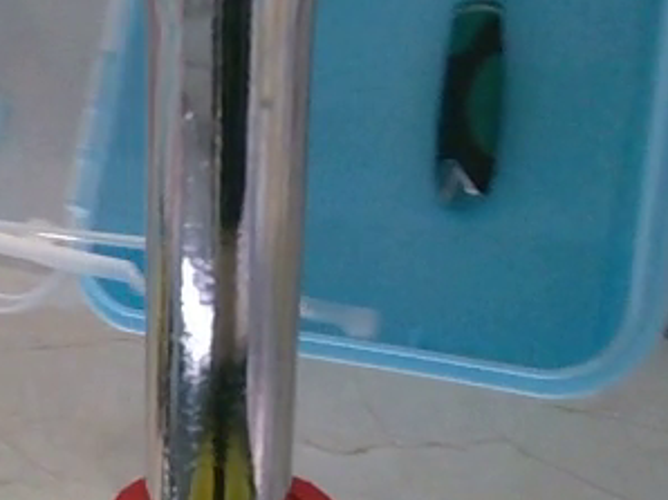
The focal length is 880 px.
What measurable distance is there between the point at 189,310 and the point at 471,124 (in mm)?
239

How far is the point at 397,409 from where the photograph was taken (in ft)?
0.97

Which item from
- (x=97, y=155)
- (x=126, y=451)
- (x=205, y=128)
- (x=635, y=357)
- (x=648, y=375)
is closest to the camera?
(x=205, y=128)

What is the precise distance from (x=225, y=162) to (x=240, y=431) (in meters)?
0.02

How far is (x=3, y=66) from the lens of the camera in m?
0.35

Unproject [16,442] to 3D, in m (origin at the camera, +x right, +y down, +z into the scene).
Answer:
(-0.120, 0.073, 0.318)

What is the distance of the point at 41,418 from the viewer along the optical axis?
0.32 m

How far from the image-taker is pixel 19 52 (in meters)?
0.35

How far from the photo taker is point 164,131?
64mm

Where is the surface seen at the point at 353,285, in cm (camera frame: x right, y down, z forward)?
(0.6, 1.3, 30.5)

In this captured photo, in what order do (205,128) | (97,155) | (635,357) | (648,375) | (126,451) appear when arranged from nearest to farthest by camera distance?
(205,128) < (635,357) < (97,155) < (648,375) < (126,451)

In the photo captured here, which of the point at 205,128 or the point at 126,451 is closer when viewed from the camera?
the point at 205,128

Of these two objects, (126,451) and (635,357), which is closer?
(635,357)

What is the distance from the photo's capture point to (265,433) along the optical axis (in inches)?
2.59

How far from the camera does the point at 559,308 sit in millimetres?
291

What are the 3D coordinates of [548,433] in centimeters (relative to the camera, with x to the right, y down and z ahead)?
(6.6, 5.8, 28.5)

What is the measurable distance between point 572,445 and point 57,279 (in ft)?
0.63

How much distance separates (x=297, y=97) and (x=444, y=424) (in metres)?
0.24

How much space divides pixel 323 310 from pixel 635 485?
110 mm

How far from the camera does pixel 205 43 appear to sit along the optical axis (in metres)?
0.06

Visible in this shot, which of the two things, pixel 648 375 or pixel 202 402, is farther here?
pixel 648 375

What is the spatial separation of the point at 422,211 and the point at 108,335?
0.398ft

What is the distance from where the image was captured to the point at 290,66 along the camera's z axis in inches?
2.52
